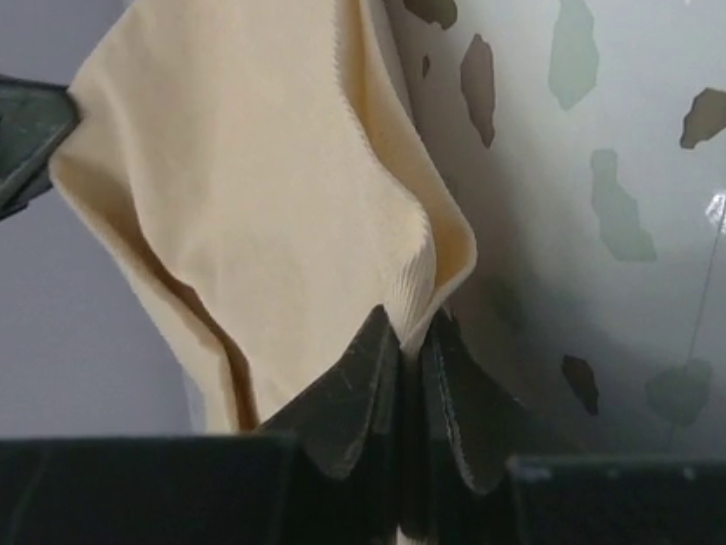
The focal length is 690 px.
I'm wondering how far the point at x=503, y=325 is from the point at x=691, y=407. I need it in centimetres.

4.8 cm

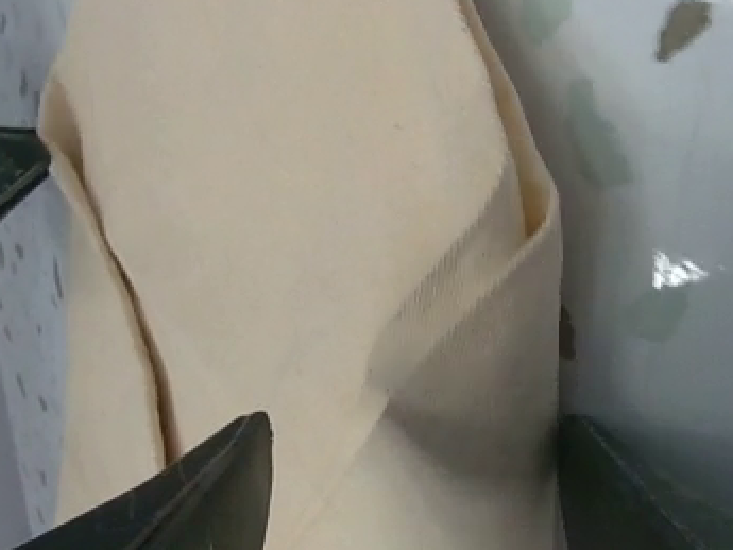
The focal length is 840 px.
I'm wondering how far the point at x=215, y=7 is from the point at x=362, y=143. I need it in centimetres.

7.1 cm

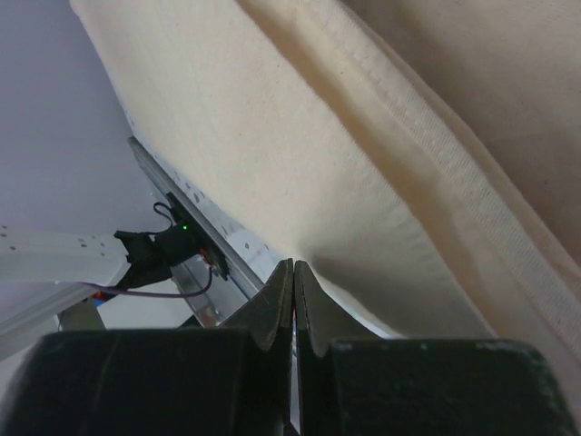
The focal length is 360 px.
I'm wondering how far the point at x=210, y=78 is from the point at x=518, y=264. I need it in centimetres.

14.4 cm

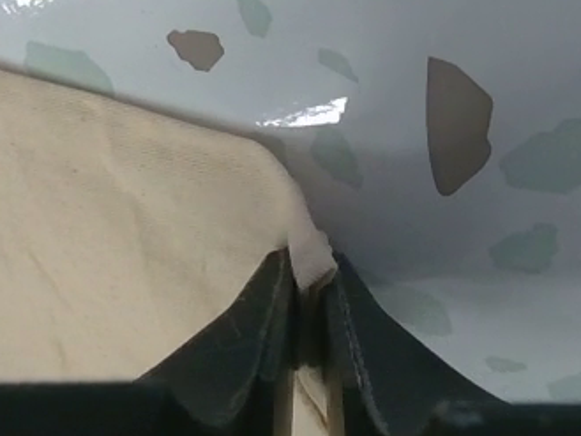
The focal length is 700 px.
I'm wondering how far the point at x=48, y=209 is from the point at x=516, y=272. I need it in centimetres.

10.8 cm

